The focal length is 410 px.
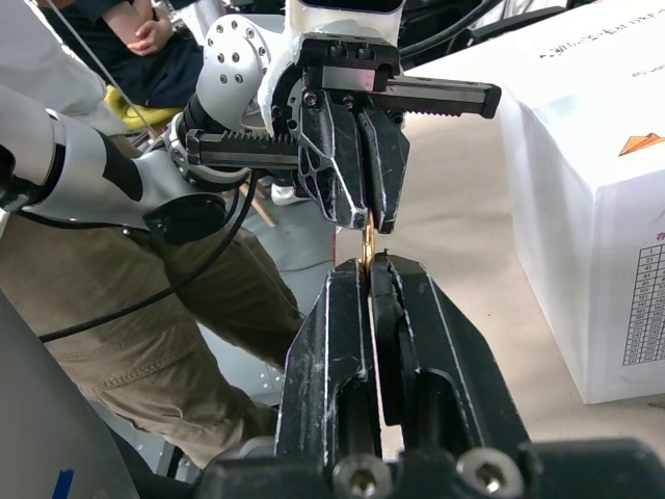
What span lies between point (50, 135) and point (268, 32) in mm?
146

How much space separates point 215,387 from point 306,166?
0.599 m

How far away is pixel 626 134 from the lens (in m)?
0.144

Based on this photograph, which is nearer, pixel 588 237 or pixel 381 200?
pixel 381 200

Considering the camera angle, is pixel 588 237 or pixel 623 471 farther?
pixel 588 237

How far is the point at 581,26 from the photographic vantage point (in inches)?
8.56

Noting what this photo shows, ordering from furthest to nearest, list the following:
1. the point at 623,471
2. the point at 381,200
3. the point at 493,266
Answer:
the point at 493,266
the point at 381,200
the point at 623,471

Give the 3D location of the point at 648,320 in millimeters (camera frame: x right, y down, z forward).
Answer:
(128, 29, 164)

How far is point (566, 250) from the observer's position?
0.177 m

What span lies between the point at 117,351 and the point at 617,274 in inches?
21.64

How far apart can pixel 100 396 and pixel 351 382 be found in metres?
0.623

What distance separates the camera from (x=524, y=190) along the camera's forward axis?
0.227 meters

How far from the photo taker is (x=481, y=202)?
1.144 ft

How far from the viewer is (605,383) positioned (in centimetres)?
19.2

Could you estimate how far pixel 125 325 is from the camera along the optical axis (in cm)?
52.7

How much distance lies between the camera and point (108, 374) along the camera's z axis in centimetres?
53.8

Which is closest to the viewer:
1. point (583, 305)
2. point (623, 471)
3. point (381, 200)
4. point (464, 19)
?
point (623, 471)

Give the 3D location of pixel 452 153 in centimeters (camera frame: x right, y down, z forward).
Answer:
(12.4, -9.6, 41.7)

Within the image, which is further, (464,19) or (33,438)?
(464,19)

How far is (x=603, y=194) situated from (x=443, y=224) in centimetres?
21.3

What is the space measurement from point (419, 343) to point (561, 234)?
0.479ft

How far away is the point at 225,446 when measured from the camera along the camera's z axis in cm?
70.7

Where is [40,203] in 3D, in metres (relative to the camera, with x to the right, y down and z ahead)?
(-0.180, -0.028, 0.252)
